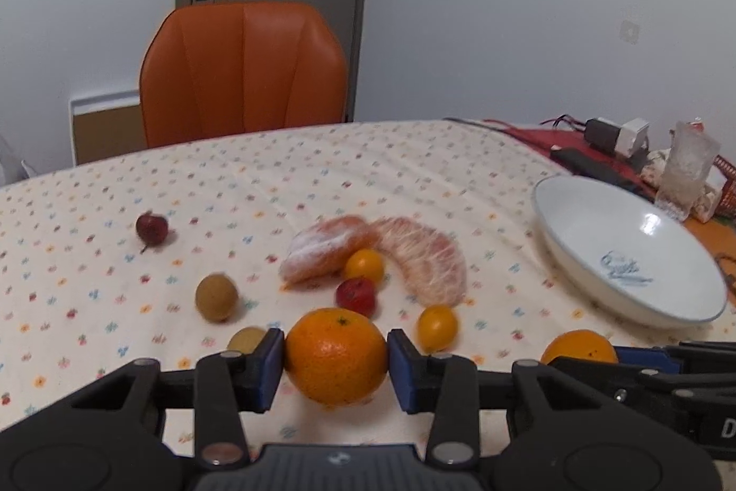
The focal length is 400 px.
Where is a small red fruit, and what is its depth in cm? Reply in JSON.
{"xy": [356, 293], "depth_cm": 22.2}
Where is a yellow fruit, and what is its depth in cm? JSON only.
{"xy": [438, 322], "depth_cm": 20.6}
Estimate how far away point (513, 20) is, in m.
0.966
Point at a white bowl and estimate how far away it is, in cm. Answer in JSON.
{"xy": [638, 262], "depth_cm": 29.0}
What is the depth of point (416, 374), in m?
0.104
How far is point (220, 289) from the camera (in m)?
0.213
